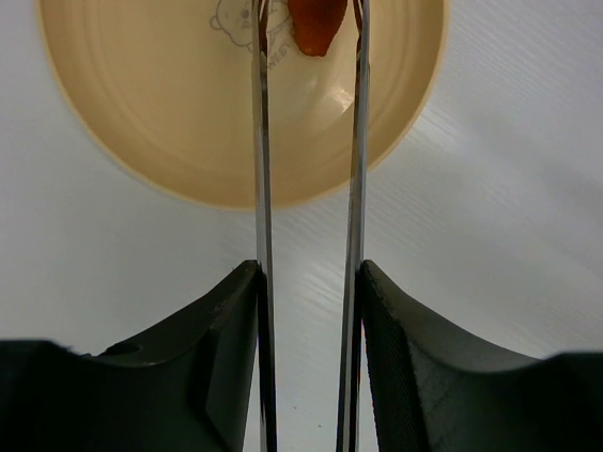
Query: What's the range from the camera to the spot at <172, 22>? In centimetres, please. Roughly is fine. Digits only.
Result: 22
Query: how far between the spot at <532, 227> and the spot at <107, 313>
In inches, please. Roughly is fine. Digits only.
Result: 10
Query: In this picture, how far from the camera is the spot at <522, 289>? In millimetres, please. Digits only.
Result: 263
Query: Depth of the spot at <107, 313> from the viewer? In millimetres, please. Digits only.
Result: 246
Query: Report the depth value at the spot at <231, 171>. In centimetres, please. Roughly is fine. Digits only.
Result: 23
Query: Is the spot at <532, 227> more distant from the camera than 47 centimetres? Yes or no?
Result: no
